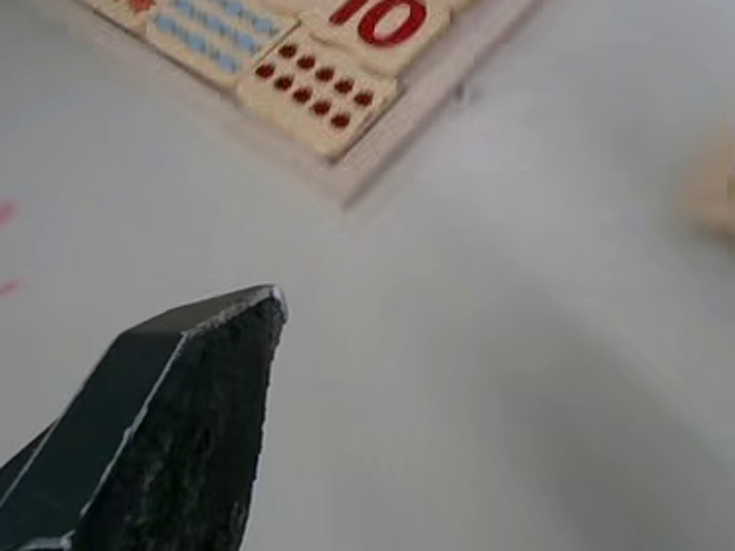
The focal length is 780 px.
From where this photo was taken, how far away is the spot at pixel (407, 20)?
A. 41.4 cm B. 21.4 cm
B.

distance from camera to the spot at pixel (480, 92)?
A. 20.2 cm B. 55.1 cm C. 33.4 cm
A.

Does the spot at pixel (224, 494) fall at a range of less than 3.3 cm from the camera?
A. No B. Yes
A.

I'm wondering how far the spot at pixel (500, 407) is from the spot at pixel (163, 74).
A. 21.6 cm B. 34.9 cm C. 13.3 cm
C.

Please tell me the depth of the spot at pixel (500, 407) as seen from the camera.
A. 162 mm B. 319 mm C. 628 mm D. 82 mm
A.

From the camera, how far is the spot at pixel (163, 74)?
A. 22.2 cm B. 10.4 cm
A.

